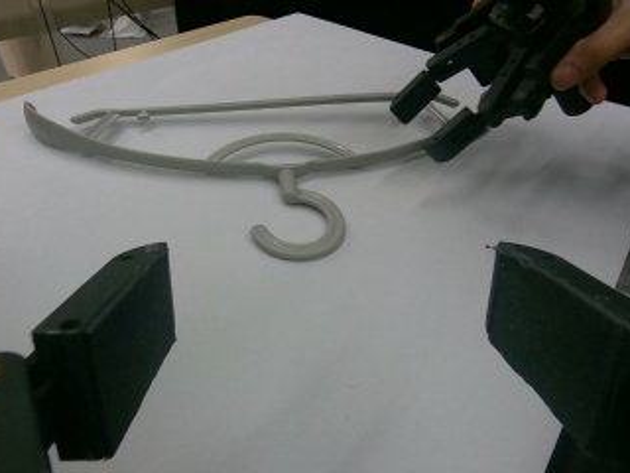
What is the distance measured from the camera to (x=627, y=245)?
0.307 meters

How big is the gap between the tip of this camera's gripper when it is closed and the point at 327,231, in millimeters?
169

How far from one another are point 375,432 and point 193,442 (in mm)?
80

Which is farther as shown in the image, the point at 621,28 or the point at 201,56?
the point at 201,56

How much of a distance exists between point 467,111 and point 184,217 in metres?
0.205

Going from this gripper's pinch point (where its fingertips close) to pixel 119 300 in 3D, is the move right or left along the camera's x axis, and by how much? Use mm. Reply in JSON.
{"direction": "left", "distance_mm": 39}

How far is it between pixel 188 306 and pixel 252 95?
267 millimetres

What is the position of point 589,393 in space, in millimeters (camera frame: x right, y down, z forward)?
(45, 26, 72)

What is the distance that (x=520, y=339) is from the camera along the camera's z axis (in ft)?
0.298

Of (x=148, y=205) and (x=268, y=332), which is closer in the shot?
(x=268, y=332)

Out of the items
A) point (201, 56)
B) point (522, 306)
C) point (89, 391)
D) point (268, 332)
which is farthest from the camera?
point (201, 56)

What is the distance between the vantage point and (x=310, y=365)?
0.213 metres

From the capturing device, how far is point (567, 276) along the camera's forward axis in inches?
3.21

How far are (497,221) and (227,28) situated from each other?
0.508 m

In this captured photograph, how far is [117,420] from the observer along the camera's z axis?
7.0 centimetres

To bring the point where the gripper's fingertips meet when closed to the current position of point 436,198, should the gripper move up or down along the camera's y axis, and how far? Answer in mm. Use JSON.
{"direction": "up", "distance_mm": 35}

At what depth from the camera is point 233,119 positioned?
1.281 feet

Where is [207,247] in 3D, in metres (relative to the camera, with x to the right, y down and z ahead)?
(-0.068, 0.007, 0.267)

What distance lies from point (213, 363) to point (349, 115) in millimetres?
284

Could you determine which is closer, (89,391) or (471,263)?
(89,391)

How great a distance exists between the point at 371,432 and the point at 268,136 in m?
0.241

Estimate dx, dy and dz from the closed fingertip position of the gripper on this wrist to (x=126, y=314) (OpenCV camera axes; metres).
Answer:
(-0.039, 0.007, -0.039)

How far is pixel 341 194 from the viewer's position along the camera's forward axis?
32.0 centimetres

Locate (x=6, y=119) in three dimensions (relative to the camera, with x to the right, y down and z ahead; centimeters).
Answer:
(-27.2, -10.4, 36.0)

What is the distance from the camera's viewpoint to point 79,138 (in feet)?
1.049

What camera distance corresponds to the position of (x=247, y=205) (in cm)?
30.0

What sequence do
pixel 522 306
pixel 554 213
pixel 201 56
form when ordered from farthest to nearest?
pixel 201 56, pixel 554 213, pixel 522 306
